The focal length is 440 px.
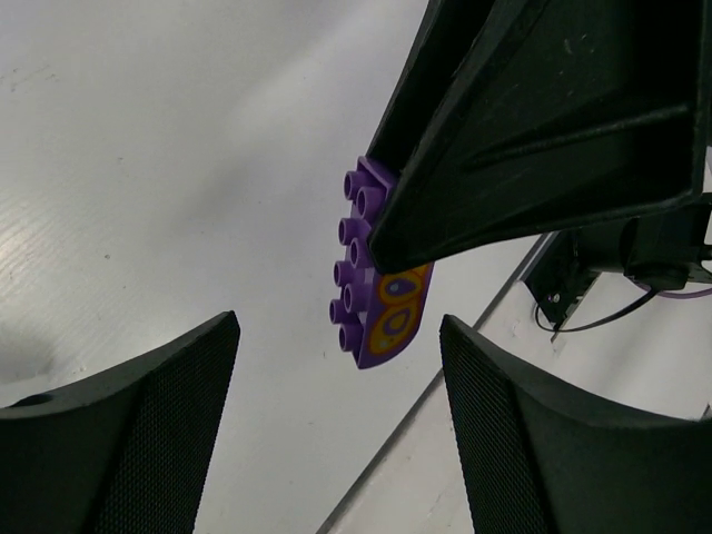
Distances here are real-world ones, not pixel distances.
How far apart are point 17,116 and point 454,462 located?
0.460 metres

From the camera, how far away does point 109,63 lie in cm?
27.6

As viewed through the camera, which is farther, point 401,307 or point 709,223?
point 709,223

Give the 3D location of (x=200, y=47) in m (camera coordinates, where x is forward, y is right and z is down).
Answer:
(0.301, -0.107, -0.155)

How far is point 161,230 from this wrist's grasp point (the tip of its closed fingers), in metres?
0.201

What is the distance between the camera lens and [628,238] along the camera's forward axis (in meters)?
0.438

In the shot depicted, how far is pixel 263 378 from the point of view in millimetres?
343

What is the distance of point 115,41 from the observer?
276mm

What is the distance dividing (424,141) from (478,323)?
37.6 centimetres

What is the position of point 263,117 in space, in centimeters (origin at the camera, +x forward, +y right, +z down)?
(32.7, -6.9, -11.5)

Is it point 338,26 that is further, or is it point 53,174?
point 338,26

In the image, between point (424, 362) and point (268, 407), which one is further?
point (424, 362)

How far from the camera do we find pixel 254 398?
341mm

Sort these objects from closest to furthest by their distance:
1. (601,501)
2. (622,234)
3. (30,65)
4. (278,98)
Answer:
(601,501) < (30,65) < (278,98) < (622,234)

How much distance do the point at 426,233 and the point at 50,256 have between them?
0.855 ft

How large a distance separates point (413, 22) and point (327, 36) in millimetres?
89

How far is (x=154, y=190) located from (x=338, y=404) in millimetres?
226

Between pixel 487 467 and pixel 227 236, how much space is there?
0.868 ft

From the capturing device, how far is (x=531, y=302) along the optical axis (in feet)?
1.571

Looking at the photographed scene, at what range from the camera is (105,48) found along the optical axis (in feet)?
0.899

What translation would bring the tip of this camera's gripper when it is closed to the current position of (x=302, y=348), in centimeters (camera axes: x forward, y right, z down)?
(20.8, -3.7, 4.7)

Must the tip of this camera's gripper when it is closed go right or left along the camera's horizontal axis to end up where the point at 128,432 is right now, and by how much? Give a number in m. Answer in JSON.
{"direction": "left", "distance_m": 0.036}

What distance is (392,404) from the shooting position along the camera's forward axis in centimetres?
40.6

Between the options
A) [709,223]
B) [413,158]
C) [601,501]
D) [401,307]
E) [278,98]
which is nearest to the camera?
[601,501]

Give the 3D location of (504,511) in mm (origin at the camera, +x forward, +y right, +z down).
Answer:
(87, 30, 49)

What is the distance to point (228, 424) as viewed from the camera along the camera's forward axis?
33.2 cm

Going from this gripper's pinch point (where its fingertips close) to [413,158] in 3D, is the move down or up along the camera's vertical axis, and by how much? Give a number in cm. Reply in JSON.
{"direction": "up", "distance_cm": 4.5}
